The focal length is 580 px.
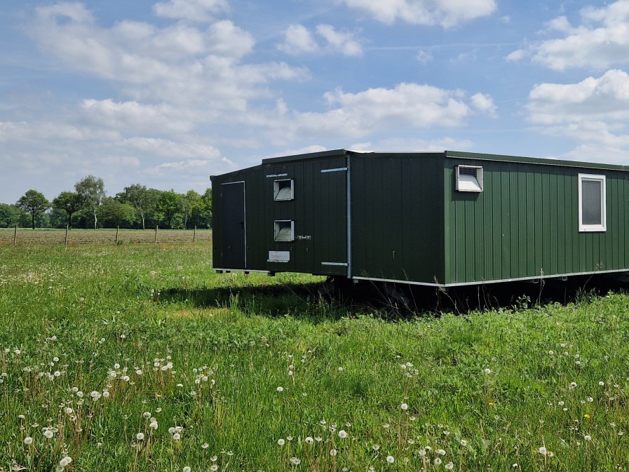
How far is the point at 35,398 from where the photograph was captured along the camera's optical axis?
5.30m

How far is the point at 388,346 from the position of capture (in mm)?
7551

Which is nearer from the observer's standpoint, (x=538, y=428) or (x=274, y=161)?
(x=538, y=428)

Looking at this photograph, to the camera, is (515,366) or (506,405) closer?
(506,405)

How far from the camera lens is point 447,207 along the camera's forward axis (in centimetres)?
1055

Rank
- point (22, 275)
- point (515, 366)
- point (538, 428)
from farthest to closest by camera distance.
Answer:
point (22, 275) → point (515, 366) → point (538, 428)

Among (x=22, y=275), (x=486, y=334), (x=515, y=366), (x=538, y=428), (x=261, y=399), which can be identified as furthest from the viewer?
(x=22, y=275)

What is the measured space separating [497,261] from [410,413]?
7.07 m

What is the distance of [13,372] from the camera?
6.18 m

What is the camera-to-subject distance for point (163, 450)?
4193mm

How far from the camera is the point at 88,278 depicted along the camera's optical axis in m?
16.1

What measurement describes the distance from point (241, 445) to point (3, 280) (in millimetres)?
13692

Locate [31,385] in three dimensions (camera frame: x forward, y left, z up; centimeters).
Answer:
(573, 263, -141)

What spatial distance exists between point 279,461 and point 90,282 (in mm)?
12310

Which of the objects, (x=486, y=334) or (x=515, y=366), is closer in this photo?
(x=515, y=366)

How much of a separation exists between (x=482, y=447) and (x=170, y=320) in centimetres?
691

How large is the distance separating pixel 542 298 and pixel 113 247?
27.5 m

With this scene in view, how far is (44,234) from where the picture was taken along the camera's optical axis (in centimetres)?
6925

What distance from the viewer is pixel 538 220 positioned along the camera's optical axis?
12.1 meters

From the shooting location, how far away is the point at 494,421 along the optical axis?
4.66 metres

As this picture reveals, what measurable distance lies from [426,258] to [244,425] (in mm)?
6787

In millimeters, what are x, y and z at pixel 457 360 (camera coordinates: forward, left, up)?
(6808, -1741, -1498)

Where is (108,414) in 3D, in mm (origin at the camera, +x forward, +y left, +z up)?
(4969, 1681, -1480)
